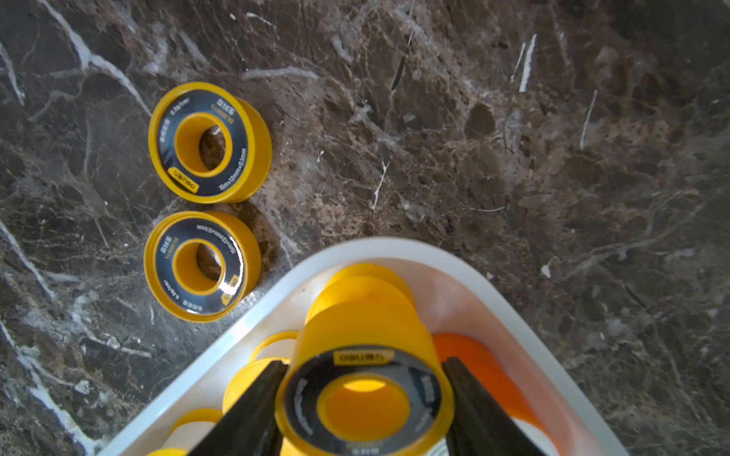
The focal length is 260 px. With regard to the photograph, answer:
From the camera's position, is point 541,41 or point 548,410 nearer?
point 548,410

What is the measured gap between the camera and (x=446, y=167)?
0.14 meters

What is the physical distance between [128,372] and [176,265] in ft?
0.30

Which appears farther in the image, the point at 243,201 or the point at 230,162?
the point at 243,201

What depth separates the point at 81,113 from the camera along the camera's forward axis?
0.14 m

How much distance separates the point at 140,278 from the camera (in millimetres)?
156

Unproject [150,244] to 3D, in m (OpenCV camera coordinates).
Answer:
(-0.113, 0.009, 0.135)

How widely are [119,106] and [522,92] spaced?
221 millimetres

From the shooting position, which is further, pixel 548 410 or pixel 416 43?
pixel 416 43

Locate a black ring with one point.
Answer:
[365,394]

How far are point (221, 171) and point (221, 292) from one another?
60 millimetres

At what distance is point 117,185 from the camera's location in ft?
0.49

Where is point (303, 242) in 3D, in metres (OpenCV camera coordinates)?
(-0.035, 0.009, 0.148)

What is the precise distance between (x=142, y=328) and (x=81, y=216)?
7.3 cm

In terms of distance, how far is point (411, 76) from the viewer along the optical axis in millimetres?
135

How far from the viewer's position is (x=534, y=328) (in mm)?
149

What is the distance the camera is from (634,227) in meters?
0.14

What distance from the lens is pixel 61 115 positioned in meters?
0.15
